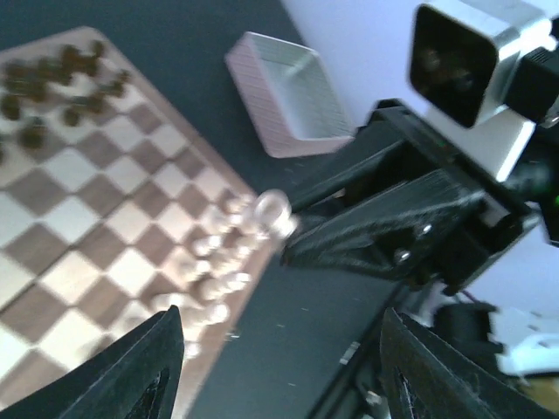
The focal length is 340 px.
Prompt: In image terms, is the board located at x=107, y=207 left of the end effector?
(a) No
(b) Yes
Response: b

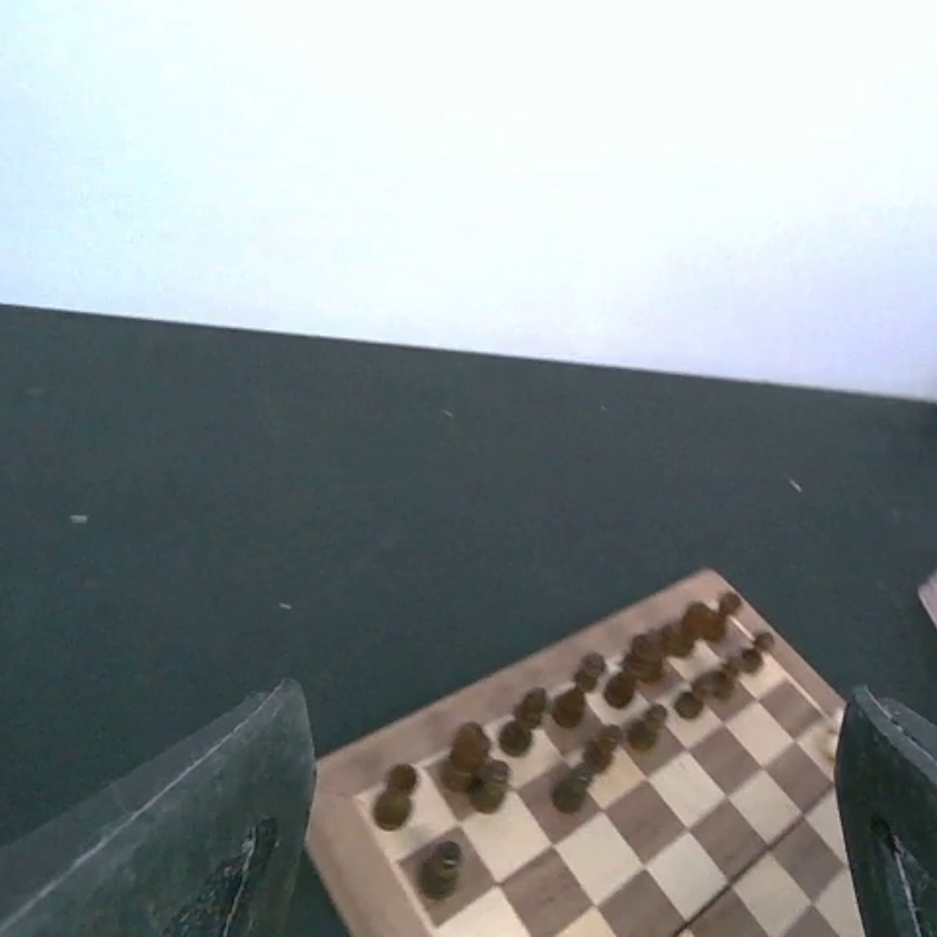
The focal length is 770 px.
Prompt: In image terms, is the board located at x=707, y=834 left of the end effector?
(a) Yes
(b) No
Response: b

